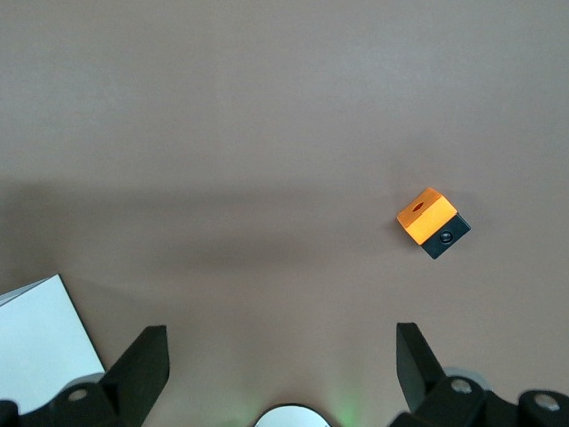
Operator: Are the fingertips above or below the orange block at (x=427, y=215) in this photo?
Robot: below
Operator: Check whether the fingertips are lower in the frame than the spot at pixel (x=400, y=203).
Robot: yes
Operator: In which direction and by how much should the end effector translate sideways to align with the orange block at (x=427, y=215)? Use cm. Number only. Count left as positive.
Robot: -18.6
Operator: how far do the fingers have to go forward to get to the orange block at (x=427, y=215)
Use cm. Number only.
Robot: 39.0
